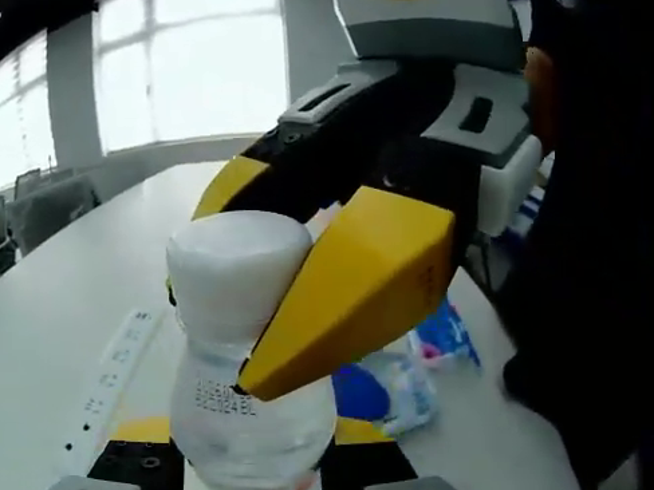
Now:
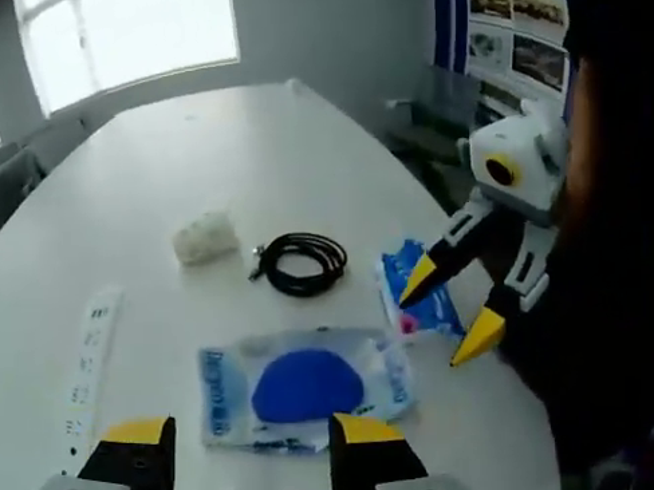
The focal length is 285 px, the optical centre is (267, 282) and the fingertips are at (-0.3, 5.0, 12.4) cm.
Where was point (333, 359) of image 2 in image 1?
[364, 375]
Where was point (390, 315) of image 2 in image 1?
[413, 344]
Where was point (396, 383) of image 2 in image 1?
[420, 394]
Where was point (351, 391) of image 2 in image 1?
[379, 398]
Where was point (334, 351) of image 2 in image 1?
[366, 369]
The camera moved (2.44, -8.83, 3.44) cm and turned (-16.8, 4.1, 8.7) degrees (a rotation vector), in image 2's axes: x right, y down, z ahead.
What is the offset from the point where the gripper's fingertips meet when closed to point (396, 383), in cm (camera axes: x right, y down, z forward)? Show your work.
Match in image 1: (420, 394)
Lens distortion: noticeable, but triangulation still works here
Corrected for the turn = (420, 394) rotated by (16.8, -4.1, -8.7) degrees = (395, 283)
Shift in y = 283 - 383 = -100 px
Pixels from centre = 283 - 282 = 1 px
Depth = (focal length * move down - pixels from centre * move ahead) / shift = (285 * (-8.83) - 1 * 3.44) / (-100) = (-2516.55 - 3.44) / (-100) = -2519.99 / (-100) = 25.2 cm
Right of the camera ≈ 12.9 cm
Down from the camera ≈ 10.1 cm
Offset = (right, down, depth) - fingertips = (12.9, 10.1, 25.2) - (-0.3, 5.0, 12.4) = (13.2, 5.1, 12.8) cm
Would the fingertips close on that exact spot? no
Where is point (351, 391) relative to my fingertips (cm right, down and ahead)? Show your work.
Match in image 1: (379, 398)
Lens distortion: noticeable, but triangulation still works here
Corrected for the turn = (379, 398) rotated by (16.8, -4.1, -8.7) degrees = (359, 292)
Shift in y = 292 - 391 = -99 px
Pixels from centre = 292 - 282 = 10 px
Depth = (focal length * move down - pixels from centre * move ahead) / shift = (285 * (-8.83) - 10 * 3.44) / (-99) = (-2516.55 - 34.4) / (-99) = -2550.95 / (-99) = 25.8 cm
Right of the camera ≈ 8.3 cm
Down from the camera ≈ 10.8 cm
Offset = (right, down, depth) - fingertips = (8.3, 10.8, 25.8) - (-0.3, 5.0, 12.4) = (8.6, 5.8, 13.4) cm
Would the fingertips close on that exact spot? no
